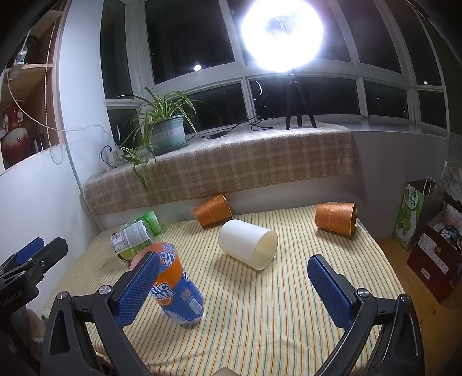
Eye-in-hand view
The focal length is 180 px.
Q: Set the gripper width for the white cup @ (x=252, y=244): how wide is it? No need to be exact.
A: 66 millimetres
Q: Which is at a greater distance from the camera, the striped cloth @ (x=265, y=321) or the white cup @ (x=252, y=244)?
A: The white cup
Q: Compute the real length of the white cup @ (x=252, y=244). No need to be exact.
A: 110 millimetres
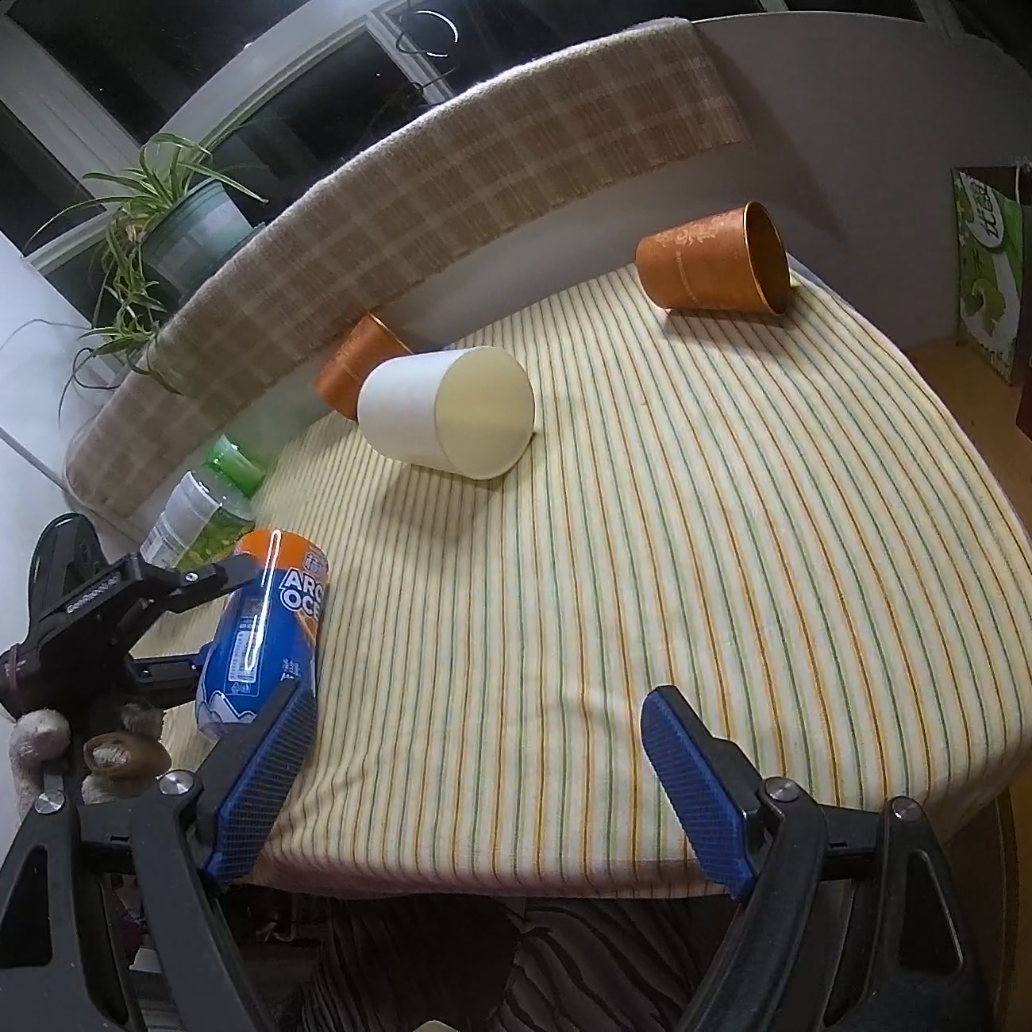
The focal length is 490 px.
Q: Which is at a greater distance from the camera, the white cup @ (x=440, y=410) or the striped cloth @ (x=749, y=514)?
A: The white cup
